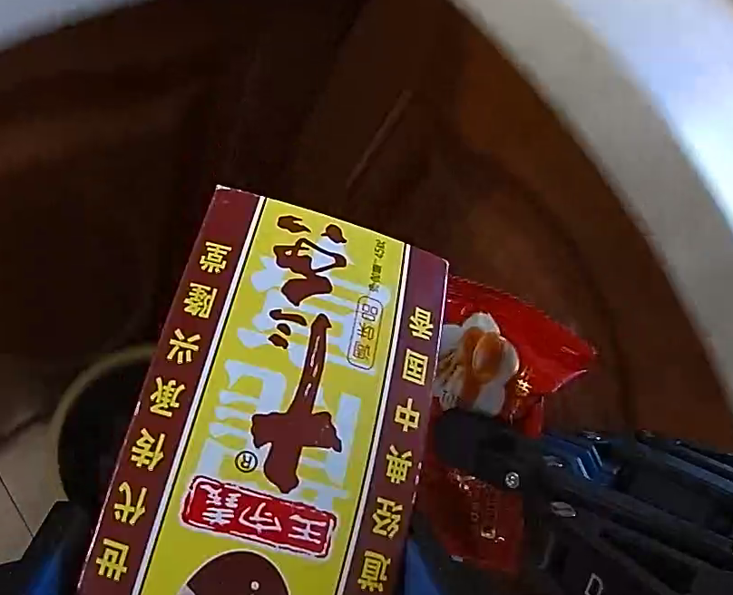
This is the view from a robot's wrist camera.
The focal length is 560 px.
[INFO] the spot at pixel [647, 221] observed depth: 8 in.
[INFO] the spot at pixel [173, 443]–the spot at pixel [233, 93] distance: 9 in.
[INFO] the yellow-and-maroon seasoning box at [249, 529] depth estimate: 4 in.
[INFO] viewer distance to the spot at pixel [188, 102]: 10 in.
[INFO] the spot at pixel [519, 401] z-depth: 6 in.
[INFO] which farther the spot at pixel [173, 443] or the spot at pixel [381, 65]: The spot at pixel [381, 65].
